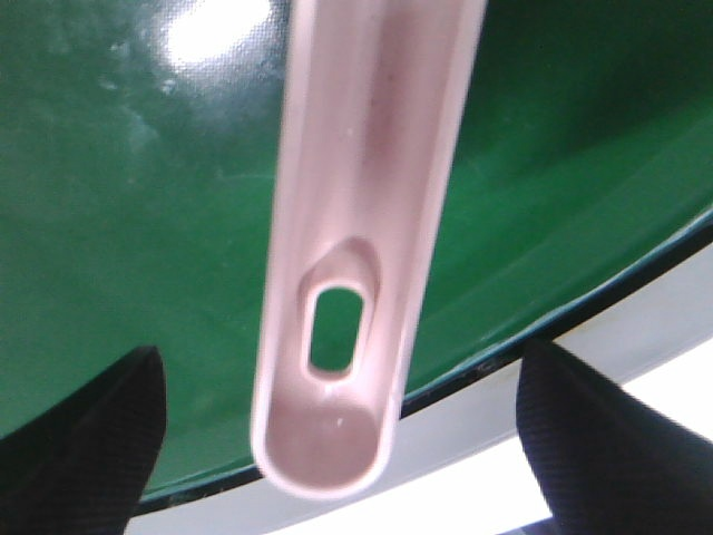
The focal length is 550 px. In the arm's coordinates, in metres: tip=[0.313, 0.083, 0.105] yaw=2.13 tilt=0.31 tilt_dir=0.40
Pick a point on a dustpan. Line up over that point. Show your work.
Dustpan: pixel (357, 167)
Spot straight below the gripper: (344, 361)
Error right in the image ≈ 0.001 m
Error up in the image ≈ 0.028 m
Image right, in the arm's axes = (cos(yaw), sin(yaw)) = (cos(2.13), sin(2.13)) = (-0.531, 0.848)
Image up, in the arm's axes = (-sin(yaw), cos(yaw)) = (-0.848, -0.531)
Move = error right × image right + error up × image up = 0.001 × (-0.531, 0.848) + 0.028 × (-0.848, -0.531) = (-0.024, -0.014) m
Goal = tip + move = (0.313, 0.083) + (-0.024, -0.014) = (0.289, 0.069) m
Length of the move = √((-0.024)² + (-0.014)²) = 0.028 m
Lined up already (within 0.02 m)? 0.028 ≥ 0.02, so no
